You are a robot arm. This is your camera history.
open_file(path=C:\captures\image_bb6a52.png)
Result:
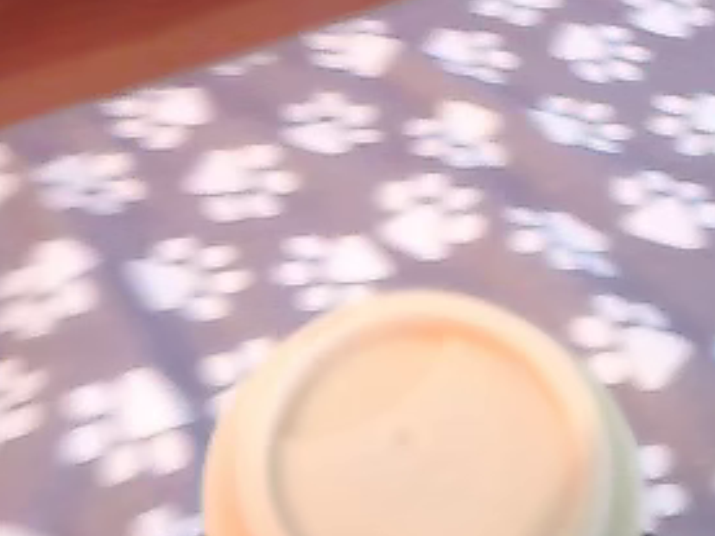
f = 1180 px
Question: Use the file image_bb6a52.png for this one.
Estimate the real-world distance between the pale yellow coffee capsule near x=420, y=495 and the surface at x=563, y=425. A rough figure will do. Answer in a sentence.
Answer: It comes to 12mm.

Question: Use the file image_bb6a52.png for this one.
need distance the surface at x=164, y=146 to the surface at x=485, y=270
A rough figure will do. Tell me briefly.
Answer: Around 106mm.

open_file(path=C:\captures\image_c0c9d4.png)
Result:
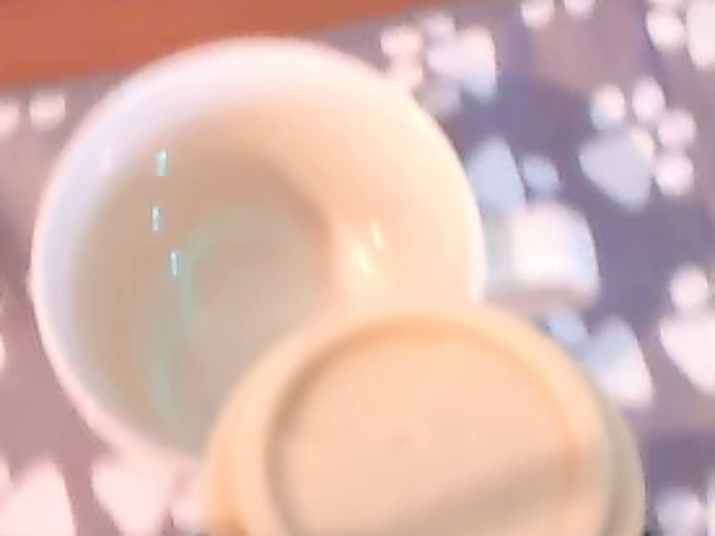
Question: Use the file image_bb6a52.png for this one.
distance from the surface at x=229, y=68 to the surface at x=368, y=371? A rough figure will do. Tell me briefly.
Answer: Close to 306mm.

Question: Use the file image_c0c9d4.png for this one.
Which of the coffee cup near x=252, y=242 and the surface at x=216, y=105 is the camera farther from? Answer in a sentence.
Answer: That's the coffee cup near x=252, y=242.

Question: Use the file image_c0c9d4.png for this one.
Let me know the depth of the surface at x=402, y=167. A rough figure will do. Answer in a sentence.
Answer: The camera is 233mm from the surface at x=402, y=167.

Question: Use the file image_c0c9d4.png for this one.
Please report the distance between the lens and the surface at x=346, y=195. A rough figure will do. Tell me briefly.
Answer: Somewhere near 266mm.

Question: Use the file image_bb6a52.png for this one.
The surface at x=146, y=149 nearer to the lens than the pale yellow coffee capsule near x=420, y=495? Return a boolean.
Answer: false

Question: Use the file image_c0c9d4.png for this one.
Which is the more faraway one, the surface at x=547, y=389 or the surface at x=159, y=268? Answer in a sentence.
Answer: I'd go with the surface at x=159, y=268.

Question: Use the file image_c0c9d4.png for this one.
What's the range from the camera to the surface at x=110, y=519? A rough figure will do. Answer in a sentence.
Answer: The camera is 271mm from the surface at x=110, y=519.

